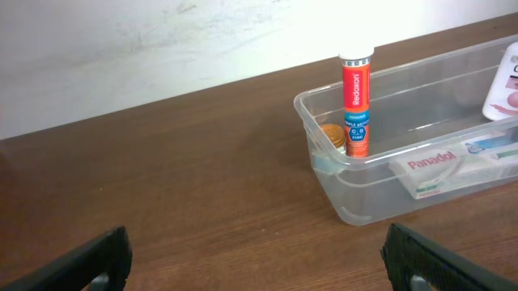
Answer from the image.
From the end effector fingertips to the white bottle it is 39.2 centimetres.
